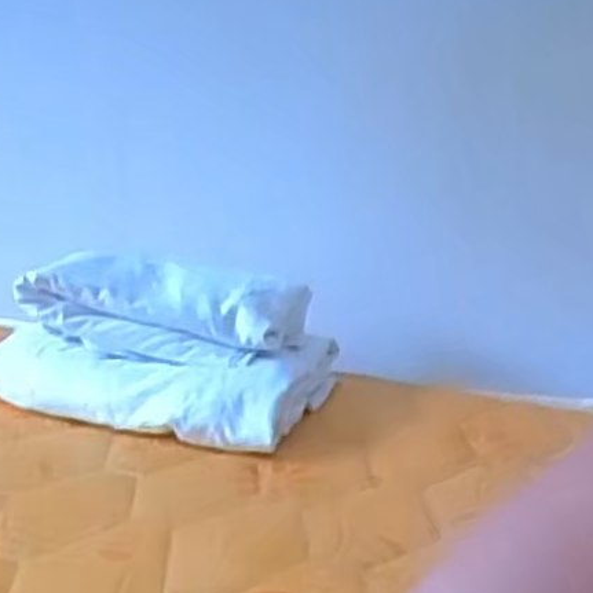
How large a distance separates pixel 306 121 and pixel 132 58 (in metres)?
0.31

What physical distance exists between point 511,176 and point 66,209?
2.478ft

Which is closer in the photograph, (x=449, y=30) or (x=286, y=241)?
(x=449, y=30)

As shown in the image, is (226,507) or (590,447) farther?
(226,507)

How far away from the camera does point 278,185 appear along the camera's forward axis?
159.1 centimetres

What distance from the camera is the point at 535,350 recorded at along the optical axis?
4.924 ft

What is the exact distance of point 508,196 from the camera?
1331 millimetres

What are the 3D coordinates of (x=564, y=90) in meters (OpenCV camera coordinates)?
(0.346, -0.266, 1.163)

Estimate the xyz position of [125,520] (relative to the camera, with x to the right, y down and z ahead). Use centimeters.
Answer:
(-13.2, 17.3, 74.2)

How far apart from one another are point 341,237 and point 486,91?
57.1 cm

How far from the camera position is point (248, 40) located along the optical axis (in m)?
1.20

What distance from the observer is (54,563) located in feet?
2.25

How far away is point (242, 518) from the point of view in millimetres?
751

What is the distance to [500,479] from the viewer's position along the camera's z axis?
813 mm

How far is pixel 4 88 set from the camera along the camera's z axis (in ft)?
4.38

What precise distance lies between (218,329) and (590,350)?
76.6 cm

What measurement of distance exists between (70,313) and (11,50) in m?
0.49

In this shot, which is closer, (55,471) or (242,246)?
(55,471)

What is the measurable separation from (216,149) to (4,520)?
847 mm

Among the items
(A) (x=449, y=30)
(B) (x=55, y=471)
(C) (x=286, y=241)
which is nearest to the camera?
(B) (x=55, y=471)

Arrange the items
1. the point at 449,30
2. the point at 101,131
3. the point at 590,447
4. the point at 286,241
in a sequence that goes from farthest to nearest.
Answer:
the point at 286,241 → the point at 101,131 → the point at 449,30 → the point at 590,447

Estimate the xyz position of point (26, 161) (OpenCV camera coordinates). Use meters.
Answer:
(-0.427, -0.215, 1.460)

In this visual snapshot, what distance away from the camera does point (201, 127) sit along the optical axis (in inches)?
55.27
